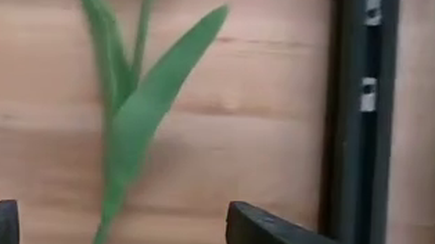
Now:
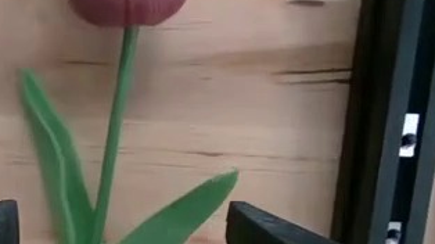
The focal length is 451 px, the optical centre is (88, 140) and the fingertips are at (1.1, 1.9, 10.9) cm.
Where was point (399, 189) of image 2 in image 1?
[369, 54]
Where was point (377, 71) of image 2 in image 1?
out of view
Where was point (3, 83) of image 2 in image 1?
out of view
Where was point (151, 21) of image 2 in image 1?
out of view
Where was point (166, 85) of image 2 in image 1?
out of view
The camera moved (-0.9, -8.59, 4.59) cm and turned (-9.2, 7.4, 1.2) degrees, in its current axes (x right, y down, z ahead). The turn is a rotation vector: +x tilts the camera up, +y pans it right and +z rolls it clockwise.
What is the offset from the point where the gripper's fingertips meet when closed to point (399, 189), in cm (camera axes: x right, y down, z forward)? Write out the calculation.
In image 1: (369, 54)
Lens distortion: small
Corrected for the turn = (369, 54) rotated by (9.2, -7.4, -1.2) degrees = (301, -21)
Parallax in y = -21 - 189 = -210 px
Pixels from centre = -21 - 140 = -161 px
Depth = (focal length * move down - pixels from centre * move ahead) / parallax = (451 * (-8.59) - (-161) * 4.59) / (-210) = (-3874.09 - (-738.99)) / (-210) = -3135.1 / (-210) = 14.9 cm
Right of the camera = (x - centre x) * depth / focal length = (399 - 88) * 14.9 / 451 = 10.3 cm
Down from the camera = (y - centre y) * depth / focal length = (189 - 140) * 14.9 / 451 = 1.6 cm
Offset = (right, down, depth) - fingertips = (10.3, 1.6, 14.9) - (1.1, 1.9, 10.9) = (9.2, -0.3, 4.0) cm
Between the fingers? no
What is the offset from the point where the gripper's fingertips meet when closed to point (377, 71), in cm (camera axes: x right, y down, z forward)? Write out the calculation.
In image 1: out of view, so can't triangulate
Depth by eye ~ 14.7 cm
Right of the camera = (x - centre x) * depth / focal length = (377 - 88) * 14.7 / 451 = 9.4 cm
Down from the camera = (y - centre y) * depth / focal length = (71 - 140) * 14.7 / 451 = -2.2 cm
Offset = (right, down, depth) - fingertips = (9.4, -2.2, 14.7) - (1.1, 1.9, 10.9) = (8.3, -4.1, 3.8) cm
Between the fingers? no
